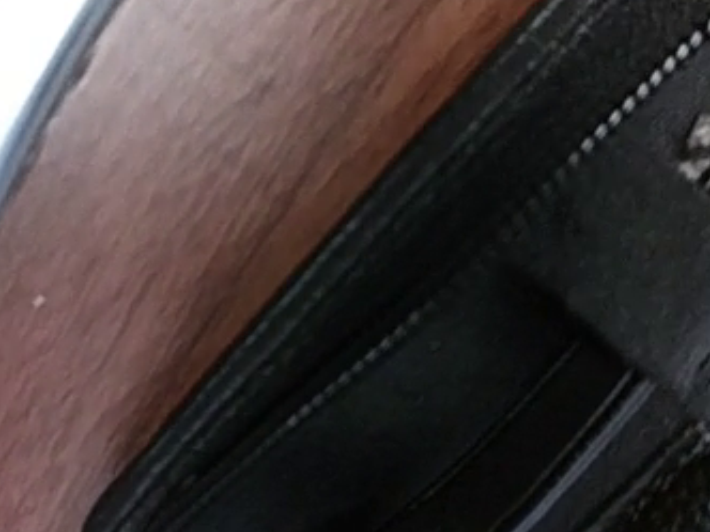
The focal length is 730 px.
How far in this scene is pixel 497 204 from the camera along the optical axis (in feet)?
0.244

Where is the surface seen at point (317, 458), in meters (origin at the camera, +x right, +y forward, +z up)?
(-0.005, 0.087, -0.024)

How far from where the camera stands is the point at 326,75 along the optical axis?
0.077m

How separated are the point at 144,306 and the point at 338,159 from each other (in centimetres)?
3.0

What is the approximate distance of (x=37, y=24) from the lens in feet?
0.240

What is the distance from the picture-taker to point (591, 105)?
70mm

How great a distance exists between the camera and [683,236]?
7.3 cm

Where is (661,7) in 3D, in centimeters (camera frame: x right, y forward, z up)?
(3.1, 6.7, 2.7)

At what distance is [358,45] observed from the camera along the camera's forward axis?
2.97 inches

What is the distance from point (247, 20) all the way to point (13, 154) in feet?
0.107

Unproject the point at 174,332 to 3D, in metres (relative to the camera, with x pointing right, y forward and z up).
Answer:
(-0.023, 0.089, -0.008)

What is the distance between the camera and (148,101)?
0.254 feet

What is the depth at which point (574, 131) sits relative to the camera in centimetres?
7.1

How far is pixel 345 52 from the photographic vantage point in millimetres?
76

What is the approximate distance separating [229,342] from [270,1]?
42mm

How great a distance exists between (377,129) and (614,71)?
2.7 centimetres
